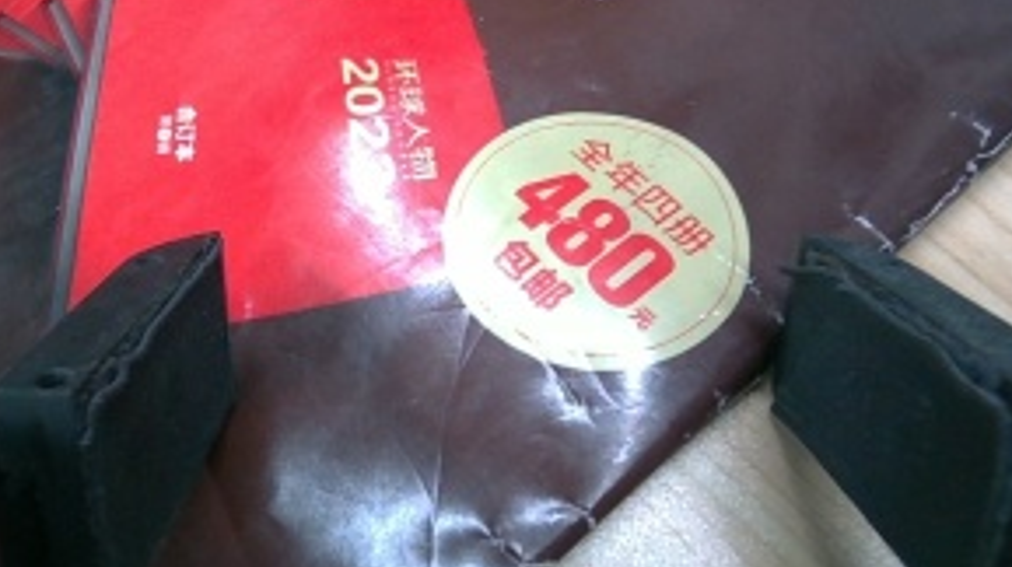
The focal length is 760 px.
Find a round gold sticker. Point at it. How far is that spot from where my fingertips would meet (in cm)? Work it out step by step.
Where the fingertips would meet: at (499, 288), depth ≈ 11.2 cm
Round gold sticker: at (593, 225), depth ≈ 10.1 cm
Ahead = object depth - fingertip depth = 10.1 - 11.2 = -1.1 cm
Right of the fingertips ≈ 1.2 cm
Down from the fingertips ≈ -0.9 cm
Straight-line distance = √(ahead² + right² + down²) = √((-1.1)² + 1.2² + (-0.9)²) = 1.9 cm
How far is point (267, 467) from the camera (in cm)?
8.7
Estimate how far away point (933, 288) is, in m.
0.07
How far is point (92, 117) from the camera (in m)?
0.11
